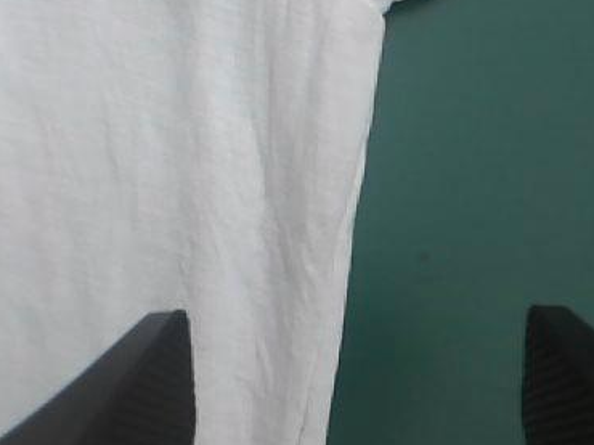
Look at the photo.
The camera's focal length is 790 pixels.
**In this picture, the T-shirt at <106, 16> is left of the gripper or right?
A: right
B: left**
B

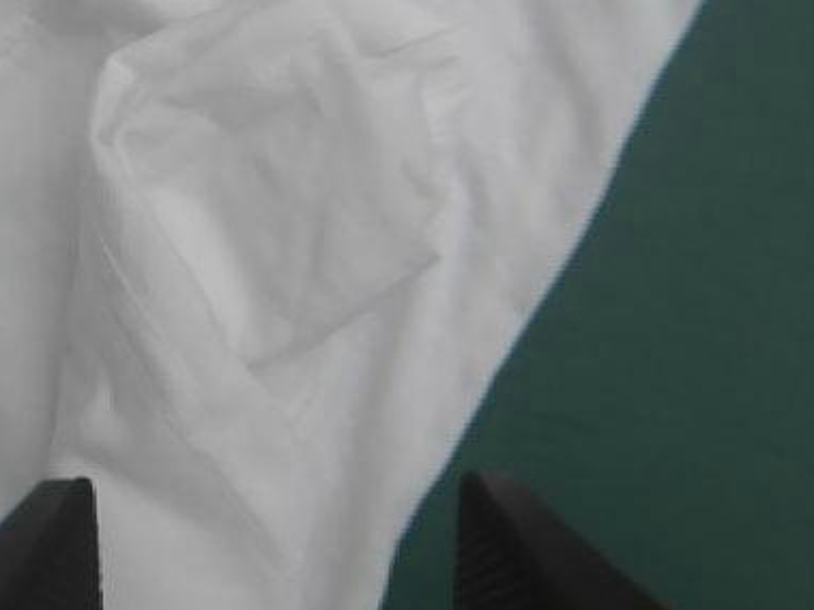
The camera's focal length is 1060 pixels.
**In this picture, the T-shirt at <157, 153> is left of the gripper or right?
A: left
B: right**
A

